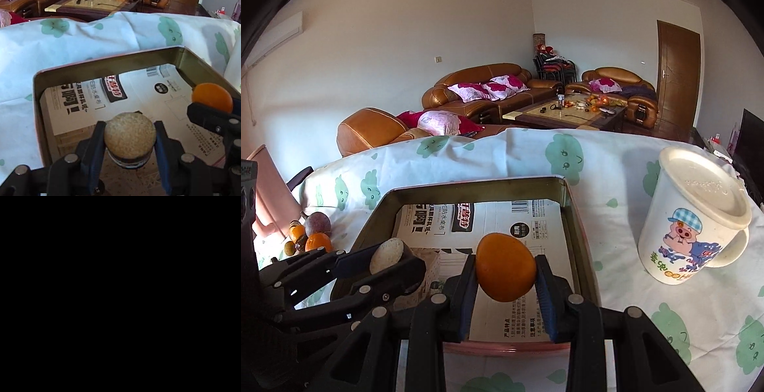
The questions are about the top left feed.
| the cloud-print cloth near <4, 49> camera distance | 173 mm. |
| closest between the surface at <104, 11> and the surface at <132, 178> | The surface at <132, 178>. |
| sensor-to-surface at <17, 114> distance | 171 mm. |
| the surface at <181, 12> depth | 3056 mm. |
| the surface at <237, 63> minus the surface at <213, 162> depth | 59 mm. |
| viewer distance to the surface at <207, 140> | 164 mm. |
| Euclidean distance the cloud-print cloth near <4, 49> to the surface at <104, 11> | 1287 mm. |
